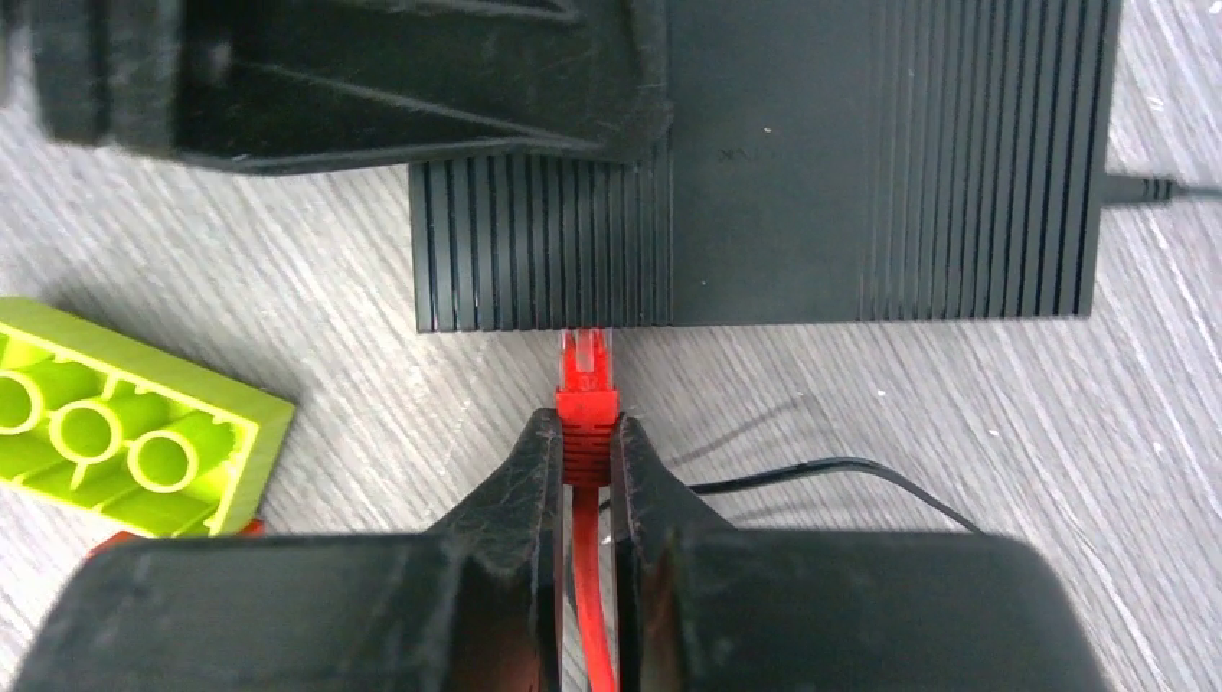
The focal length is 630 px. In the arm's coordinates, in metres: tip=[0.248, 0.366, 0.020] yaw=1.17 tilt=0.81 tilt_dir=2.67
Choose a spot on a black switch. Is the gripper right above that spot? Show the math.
Black switch: at (865, 159)
Where the gripper would land: (590, 429)
Offset right in the picture ≈ 0.052 m
Offset up in the picture ≈ 0.058 m
Picture right, in the arm's axes = (cos(yaw), sin(yaw)) = (cos(1.17), sin(1.17)) = (0.390, 0.921)
Picture up, in the arm's axes = (-sin(yaw), cos(yaw)) = (-0.921, 0.390)
Move = offset right × picture right + offset up × picture up = 0.052 × (0.390, 0.921) + 0.058 × (-0.921, 0.390) = (-0.033, 0.071) m
Goal = tip + move = (0.248, 0.366) + (-0.033, 0.071) = (0.215, 0.437) m
Length of the move = √((-0.033)² + 0.071²) = 0.078 m
Lined up (within 0.02 m)? 0.078 ≥ 0.02, so no
